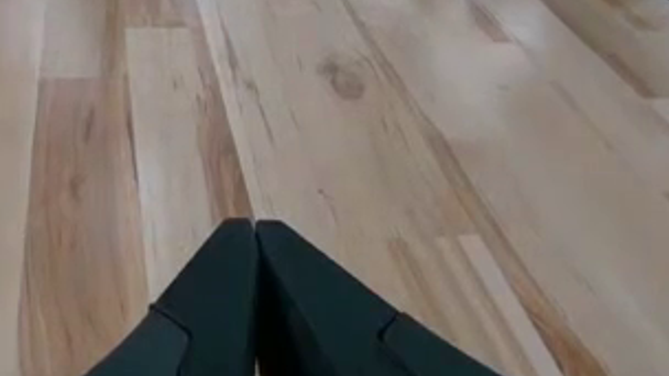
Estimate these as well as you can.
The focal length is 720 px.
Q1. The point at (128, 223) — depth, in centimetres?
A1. Roughly 26.7 cm.

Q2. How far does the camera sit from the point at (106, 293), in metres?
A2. Roughly 0.240 m.

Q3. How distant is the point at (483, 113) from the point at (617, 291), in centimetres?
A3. Roughly 11.2 cm.

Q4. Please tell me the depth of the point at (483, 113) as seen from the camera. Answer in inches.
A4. Roughly 14.4 in.

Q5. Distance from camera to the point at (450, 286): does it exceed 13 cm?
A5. Yes.

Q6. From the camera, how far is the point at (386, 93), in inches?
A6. Roughly 14.4 in.

